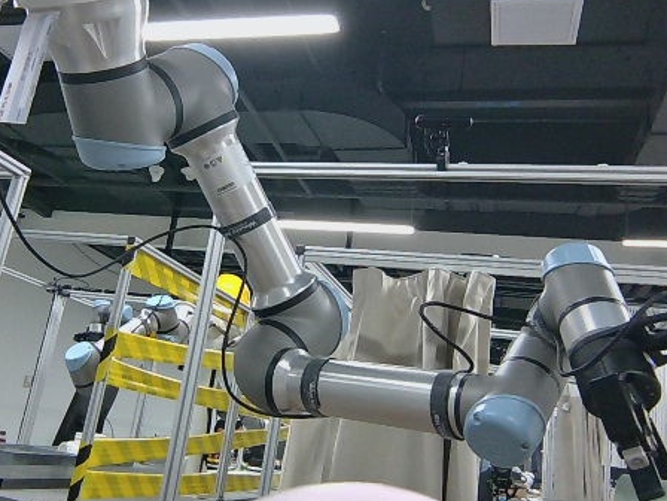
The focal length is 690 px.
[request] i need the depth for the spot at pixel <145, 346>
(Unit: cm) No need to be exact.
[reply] 254 centimetres
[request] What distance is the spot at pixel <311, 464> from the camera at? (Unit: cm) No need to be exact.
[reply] 234 centimetres
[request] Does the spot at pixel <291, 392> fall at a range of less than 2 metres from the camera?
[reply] yes
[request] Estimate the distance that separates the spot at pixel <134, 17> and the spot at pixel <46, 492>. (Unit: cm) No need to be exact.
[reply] 222 centimetres
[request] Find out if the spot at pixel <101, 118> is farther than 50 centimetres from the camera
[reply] yes
